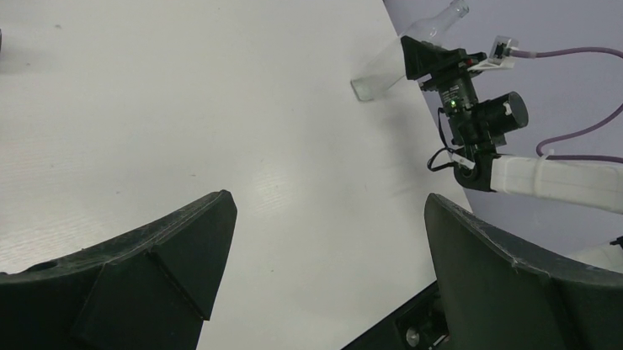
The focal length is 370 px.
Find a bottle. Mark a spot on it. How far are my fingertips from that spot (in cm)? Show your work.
Where the fingertips would meet: pixel (328, 200), depth ≈ 14.9 cm
Bottle: pixel (380, 73), depth ≈ 70.5 cm
Forward = object depth - fingertip depth = 70.5 - 14.9 = 55.6 cm
Right of the fingertips ≈ 8.4 cm
Down from the fingertips ≈ -18.3 cm
Total distance = √(forward² + right² + down²) = √(55.6² + 8.4² + (-18.3)²) = 59.1 cm
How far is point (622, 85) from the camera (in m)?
0.651
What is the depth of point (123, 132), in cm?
45.3
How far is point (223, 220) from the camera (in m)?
0.136
